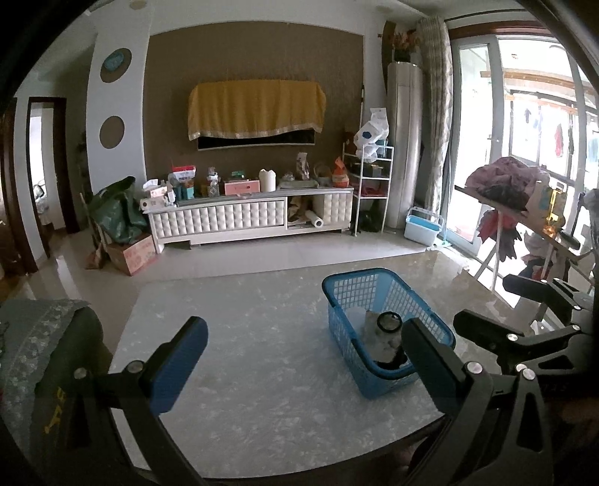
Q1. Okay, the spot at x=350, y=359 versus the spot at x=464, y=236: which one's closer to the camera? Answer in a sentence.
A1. It looks like the spot at x=350, y=359 is nearer.

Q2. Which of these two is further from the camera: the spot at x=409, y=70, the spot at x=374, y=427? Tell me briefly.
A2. The spot at x=409, y=70, by depth.

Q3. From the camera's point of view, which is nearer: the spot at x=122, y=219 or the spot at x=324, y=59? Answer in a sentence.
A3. That's the spot at x=122, y=219.

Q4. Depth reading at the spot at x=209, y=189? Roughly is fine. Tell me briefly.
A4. About 1.5 m.

